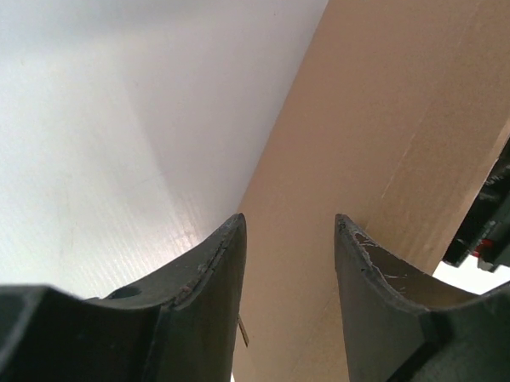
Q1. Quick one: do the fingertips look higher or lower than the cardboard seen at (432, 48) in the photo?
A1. lower

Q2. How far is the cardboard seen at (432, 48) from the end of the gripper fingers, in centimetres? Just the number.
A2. 9.1

